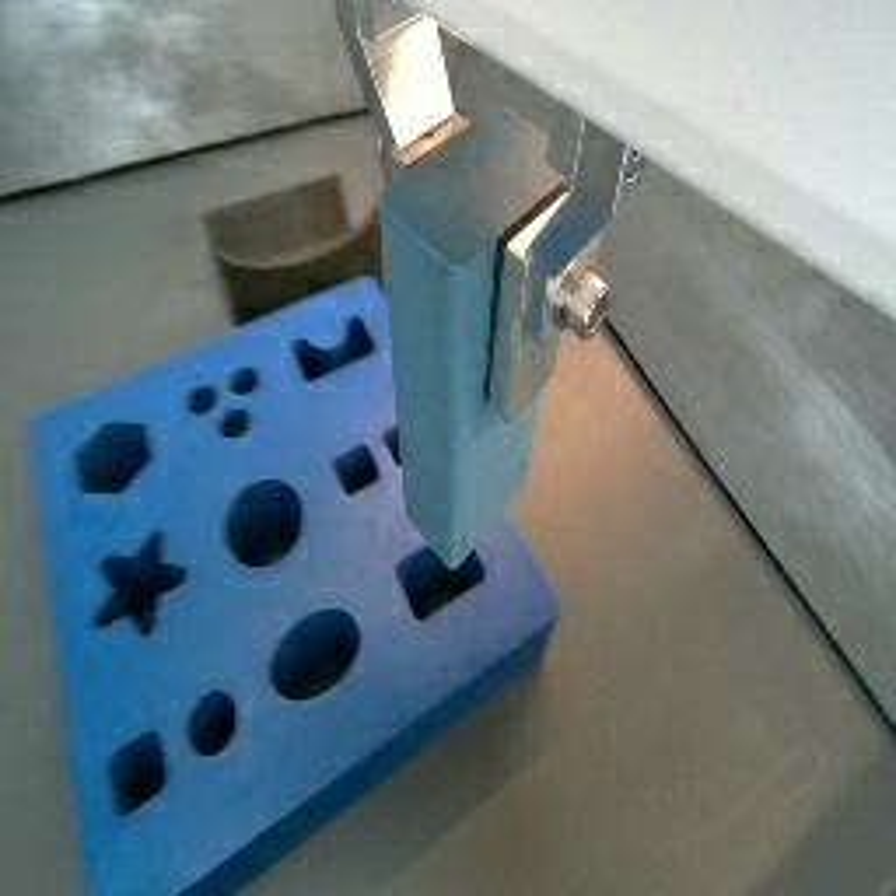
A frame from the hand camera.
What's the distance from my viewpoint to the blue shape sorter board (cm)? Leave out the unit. 27.1
